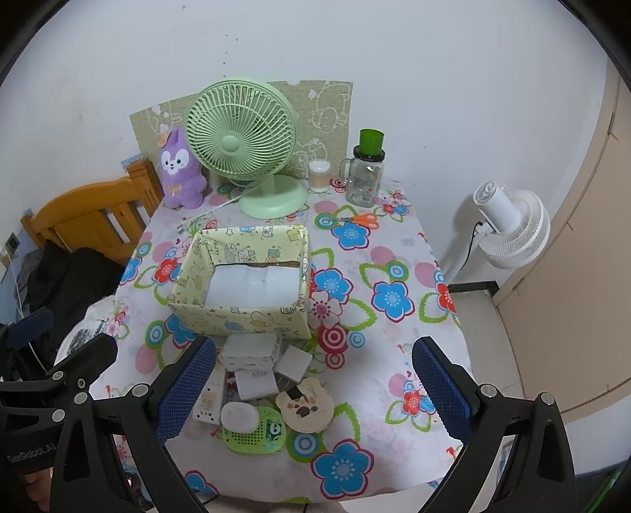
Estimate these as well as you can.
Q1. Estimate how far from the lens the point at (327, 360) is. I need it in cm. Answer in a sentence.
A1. In this image, the depth of the point at (327, 360) is roughly 35.2 cm.

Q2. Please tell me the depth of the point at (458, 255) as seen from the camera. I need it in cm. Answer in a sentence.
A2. The point at (458, 255) has a depth from the camera of 96.6 cm.

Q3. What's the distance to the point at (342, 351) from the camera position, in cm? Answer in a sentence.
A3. Looking through the camera, the point at (342, 351) is about 36.0 cm away.

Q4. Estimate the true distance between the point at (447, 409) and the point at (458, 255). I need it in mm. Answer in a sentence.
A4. In the real scene, the point at (447, 409) and the point at (458, 255) are separated by 1089 mm, point to point.

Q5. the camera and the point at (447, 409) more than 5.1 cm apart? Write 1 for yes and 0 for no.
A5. 1

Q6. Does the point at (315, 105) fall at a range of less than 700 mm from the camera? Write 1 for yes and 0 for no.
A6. 1

